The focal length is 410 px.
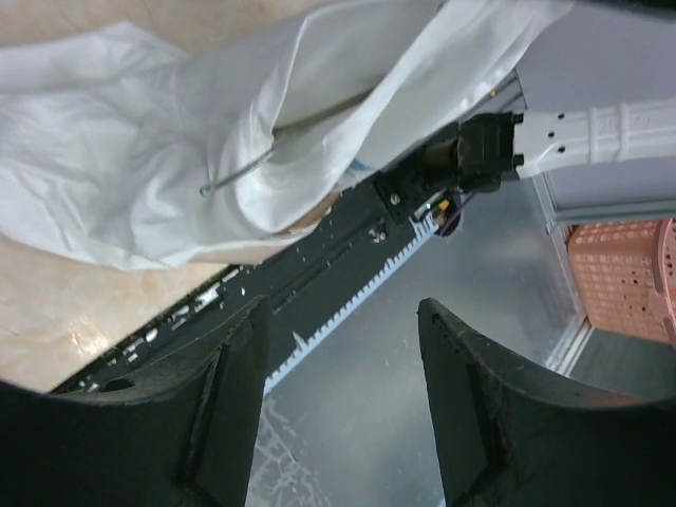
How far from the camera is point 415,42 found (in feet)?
0.599

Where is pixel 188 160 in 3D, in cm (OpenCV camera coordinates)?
(-10.6, -6.4, 28.1)

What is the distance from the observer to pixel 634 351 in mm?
1078

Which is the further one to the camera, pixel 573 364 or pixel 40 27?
pixel 573 364

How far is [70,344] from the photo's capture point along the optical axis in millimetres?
338

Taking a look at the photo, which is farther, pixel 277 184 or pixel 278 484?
pixel 278 484

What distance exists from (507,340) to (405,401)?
0.258m

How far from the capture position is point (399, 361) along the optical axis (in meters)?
0.556

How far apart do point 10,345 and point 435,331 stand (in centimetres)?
34.6

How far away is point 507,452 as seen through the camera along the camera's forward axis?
0.068 metres

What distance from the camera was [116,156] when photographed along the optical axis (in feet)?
1.047

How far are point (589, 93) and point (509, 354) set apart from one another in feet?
2.455

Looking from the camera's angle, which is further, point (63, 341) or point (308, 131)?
point (63, 341)

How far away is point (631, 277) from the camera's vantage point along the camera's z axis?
752 mm

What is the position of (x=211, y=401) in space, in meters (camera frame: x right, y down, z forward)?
(-0.027, 0.031, 0.085)

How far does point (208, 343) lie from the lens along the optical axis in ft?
0.330

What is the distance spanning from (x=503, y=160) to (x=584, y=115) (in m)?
0.087

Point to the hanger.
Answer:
(238, 174)
